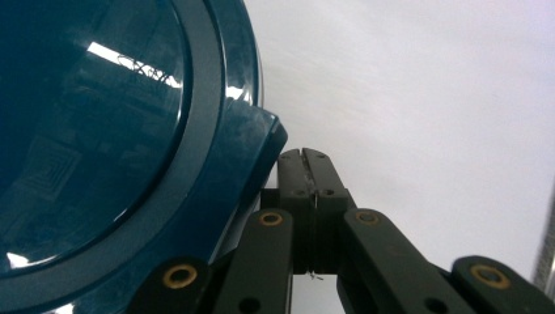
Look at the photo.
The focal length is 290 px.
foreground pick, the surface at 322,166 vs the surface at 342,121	the surface at 322,166
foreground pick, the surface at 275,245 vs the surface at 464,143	the surface at 275,245
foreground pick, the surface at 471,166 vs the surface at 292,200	the surface at 292,200
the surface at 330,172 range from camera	93 mm
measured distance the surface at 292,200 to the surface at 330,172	20 mm
